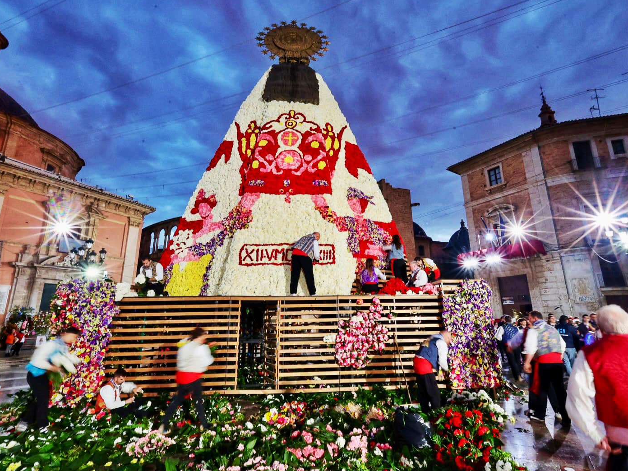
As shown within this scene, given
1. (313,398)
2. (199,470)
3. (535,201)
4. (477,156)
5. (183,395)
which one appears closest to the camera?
(199,470)

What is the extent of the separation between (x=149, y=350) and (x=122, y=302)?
4.08 ft

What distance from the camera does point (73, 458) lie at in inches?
174

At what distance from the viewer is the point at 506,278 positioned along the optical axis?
23472 millimetres

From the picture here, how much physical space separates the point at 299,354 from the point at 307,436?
3.31 m

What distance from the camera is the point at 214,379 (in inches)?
286

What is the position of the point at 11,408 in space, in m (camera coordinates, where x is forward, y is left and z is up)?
(6.59, 5.87, -3.38)

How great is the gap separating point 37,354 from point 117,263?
25.2 m

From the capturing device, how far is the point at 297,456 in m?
4.12

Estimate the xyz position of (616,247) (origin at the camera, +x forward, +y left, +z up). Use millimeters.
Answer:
(19261, -19175, -721)

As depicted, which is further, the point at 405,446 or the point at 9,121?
the point at 9,121

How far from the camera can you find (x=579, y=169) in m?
21.6

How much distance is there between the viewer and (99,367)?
6.90 m

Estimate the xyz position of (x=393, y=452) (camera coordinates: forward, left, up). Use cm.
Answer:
(411, -103, -281)

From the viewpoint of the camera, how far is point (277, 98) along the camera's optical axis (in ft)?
42.7

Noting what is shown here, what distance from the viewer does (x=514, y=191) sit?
24054mm

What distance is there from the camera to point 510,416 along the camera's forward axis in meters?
5.54

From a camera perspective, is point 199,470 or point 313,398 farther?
point 313,398

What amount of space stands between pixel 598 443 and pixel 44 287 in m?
29.0

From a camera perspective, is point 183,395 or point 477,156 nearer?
point 183,395

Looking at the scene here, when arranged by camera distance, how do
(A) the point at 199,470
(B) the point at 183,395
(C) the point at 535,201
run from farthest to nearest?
1. (C) the point at 535,201
2. (B) the point at 183,395
3. (A) the point at 199,470

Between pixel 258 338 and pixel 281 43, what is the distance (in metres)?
12.2

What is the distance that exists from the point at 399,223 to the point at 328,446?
68.6 feet
